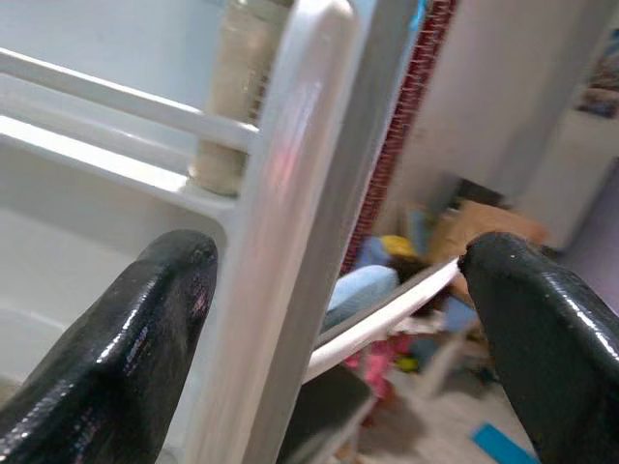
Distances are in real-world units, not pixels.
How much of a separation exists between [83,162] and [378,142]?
164mm

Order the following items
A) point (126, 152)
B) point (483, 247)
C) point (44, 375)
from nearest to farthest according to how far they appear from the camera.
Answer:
1. point (44, 375)
2. point (483, 247)
3. point (126, 152)

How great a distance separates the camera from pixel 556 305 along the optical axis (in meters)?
0.067

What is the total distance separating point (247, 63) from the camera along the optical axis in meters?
0.185

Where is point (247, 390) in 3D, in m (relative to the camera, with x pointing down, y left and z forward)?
(0.107, 0.041, 0.254)

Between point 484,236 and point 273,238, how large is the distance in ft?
0.422

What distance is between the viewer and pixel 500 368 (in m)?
0.088

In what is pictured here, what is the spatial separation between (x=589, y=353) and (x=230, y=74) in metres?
0.177

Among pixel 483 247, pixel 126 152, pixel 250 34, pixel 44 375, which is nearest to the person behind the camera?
pixel 44 375

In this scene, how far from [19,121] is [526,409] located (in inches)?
10.89

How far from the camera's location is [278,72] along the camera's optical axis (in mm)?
173

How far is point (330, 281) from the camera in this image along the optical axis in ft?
0.856

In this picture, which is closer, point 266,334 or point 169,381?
point 169,381

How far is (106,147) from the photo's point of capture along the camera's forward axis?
0.750ft

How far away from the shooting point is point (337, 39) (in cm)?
18.2

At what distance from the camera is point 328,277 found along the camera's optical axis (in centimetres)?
25.8

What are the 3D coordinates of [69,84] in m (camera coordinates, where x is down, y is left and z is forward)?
(-0.075, 0.126, 0.202)

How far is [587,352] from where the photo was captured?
2.41 inches

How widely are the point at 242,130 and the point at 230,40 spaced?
0.136ft

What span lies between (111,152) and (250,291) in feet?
0.380

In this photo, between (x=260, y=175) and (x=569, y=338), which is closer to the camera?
(x=569, y=338)

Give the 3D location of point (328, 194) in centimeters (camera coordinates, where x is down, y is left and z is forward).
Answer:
(-1.9, -1.1, 22.7)

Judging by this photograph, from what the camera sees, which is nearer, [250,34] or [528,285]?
[528,285]
